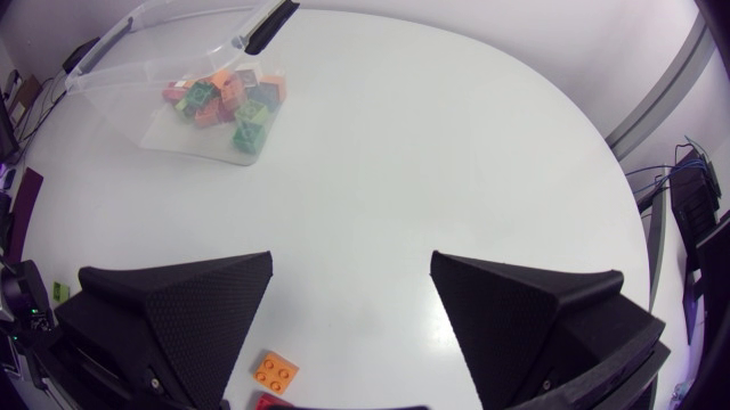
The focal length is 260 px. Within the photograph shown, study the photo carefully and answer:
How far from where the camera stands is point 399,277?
0.828 feet

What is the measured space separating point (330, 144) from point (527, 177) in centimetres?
28.8

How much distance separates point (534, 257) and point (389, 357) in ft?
0.71

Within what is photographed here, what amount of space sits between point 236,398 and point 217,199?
22.7 cm

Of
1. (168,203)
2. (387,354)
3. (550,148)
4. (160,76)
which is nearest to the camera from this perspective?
(160,76)

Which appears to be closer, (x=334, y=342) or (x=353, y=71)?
(x=334, y=342)

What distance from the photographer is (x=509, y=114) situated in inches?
14.85

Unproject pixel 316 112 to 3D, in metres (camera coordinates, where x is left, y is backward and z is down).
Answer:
(0.052, -0.343, -0.110)

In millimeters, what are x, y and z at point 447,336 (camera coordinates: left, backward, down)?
(-96, -225, 149)

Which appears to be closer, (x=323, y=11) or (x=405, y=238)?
(x=405, y=238)

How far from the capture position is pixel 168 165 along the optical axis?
0.957 ft

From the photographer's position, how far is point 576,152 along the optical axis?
0.36 metres

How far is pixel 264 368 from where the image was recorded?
187 mm

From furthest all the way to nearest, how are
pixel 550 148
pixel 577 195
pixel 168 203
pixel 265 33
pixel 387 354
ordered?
pixel 550 148, pixel 577 195, pixel 168 203, pixel 387 354, pixel 265 33

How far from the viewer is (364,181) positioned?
299 mm

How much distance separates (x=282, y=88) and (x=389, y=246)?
0.25m

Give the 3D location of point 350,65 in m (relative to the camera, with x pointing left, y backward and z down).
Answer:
(0.007, -0.396, -0.211)

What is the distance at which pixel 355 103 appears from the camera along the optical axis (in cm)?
35.5

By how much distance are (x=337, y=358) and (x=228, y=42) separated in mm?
281

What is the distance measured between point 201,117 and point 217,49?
0.10 m

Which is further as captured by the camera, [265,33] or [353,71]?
[353,71]

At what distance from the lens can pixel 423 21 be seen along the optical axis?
0.51 m

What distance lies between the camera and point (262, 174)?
295mm
